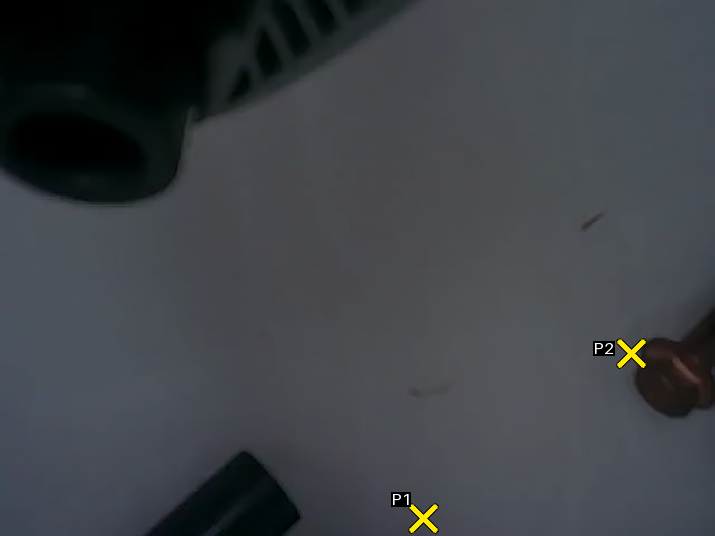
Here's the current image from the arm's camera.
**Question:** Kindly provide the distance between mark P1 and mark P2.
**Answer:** 11.1 centimeters

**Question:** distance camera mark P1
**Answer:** 22.0 centimeters

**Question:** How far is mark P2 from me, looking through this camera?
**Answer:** 20.6 centimeters

